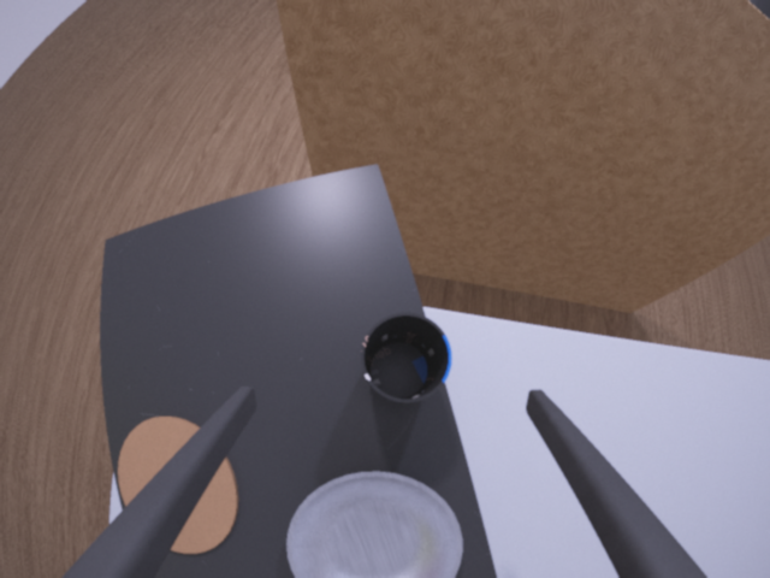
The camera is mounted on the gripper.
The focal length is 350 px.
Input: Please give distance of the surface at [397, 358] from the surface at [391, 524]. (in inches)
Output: around 4.4 in
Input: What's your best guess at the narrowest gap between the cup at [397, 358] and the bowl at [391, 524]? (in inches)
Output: around 1.7 in
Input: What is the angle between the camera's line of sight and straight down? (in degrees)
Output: around 20°
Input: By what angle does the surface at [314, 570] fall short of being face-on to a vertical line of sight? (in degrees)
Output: around 50°
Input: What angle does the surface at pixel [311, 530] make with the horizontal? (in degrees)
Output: around 46°
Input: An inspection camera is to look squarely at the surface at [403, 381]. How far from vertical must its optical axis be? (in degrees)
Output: around 0°
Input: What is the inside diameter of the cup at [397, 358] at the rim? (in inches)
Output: around 1.7 in
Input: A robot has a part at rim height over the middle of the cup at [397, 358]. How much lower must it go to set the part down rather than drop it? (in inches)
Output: around 2.3 in
